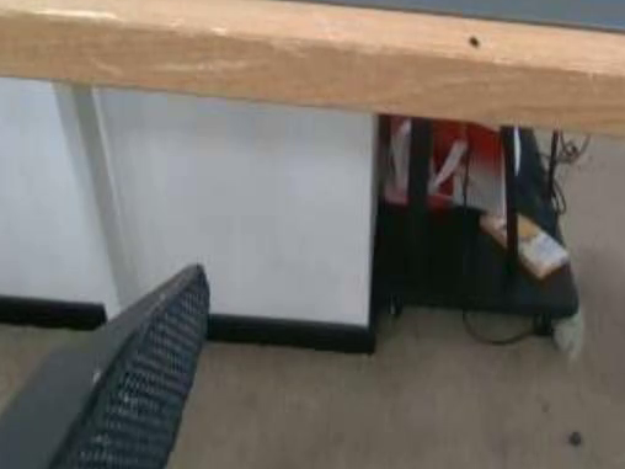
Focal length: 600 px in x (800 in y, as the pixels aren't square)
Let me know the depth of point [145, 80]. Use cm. ~24.4 centimeters.
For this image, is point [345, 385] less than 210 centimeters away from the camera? Yes.
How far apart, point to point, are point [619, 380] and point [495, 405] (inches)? ~10.5 inches.
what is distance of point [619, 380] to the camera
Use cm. ~111.0 centimeters.
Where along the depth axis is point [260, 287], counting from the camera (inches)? ~45.9 inches.
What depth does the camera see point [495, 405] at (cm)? ~108.4 centimeters.
